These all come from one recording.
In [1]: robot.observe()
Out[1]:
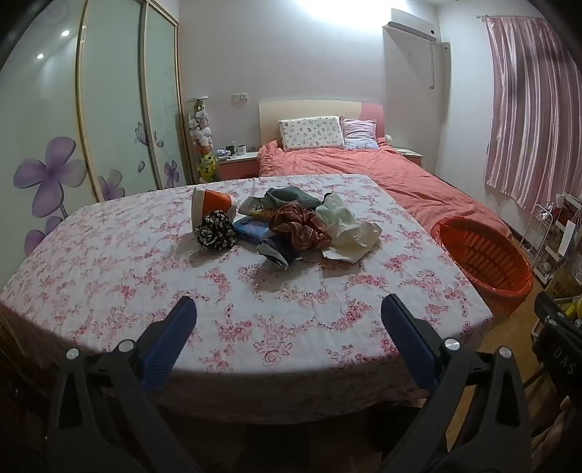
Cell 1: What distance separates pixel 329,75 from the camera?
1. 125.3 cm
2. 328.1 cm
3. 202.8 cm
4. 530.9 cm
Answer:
3
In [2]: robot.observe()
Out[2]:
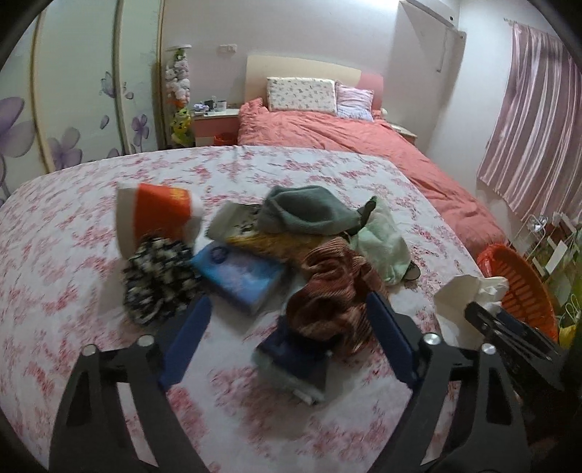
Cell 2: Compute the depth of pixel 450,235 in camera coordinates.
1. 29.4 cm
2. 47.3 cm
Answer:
1
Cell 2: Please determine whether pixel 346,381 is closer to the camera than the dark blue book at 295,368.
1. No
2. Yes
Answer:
1
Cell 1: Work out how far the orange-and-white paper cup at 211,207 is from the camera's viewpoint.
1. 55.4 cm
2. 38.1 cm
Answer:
2
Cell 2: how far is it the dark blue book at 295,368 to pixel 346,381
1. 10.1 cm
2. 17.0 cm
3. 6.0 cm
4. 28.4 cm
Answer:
3
